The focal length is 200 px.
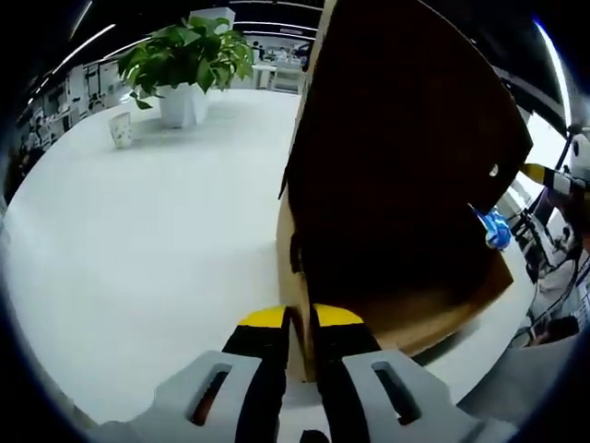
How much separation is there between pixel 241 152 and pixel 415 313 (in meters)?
0.38

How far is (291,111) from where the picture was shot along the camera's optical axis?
23.97 inches

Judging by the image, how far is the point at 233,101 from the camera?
61.1 cm

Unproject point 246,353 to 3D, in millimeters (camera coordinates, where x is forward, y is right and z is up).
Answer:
(62, -22, -53)

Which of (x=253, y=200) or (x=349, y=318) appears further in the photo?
(x=253, y=200)

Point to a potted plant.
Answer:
[185,56]

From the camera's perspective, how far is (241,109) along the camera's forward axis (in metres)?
0.55

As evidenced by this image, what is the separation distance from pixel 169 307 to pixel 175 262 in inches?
2.06

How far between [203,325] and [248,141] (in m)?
0.36

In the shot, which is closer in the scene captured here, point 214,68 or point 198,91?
point 214,68

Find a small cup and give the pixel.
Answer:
[121,129]

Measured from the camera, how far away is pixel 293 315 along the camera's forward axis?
10.8 cm

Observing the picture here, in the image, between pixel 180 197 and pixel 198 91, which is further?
pixel 198 91

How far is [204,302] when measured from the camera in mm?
157

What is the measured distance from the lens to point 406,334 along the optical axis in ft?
0.48

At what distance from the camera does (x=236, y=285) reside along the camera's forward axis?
17.8 centimetres

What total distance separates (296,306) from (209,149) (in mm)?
355

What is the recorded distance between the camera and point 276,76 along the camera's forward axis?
2.37m

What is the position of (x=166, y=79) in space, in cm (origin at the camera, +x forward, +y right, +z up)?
(25.9, -29.6, 30.4)
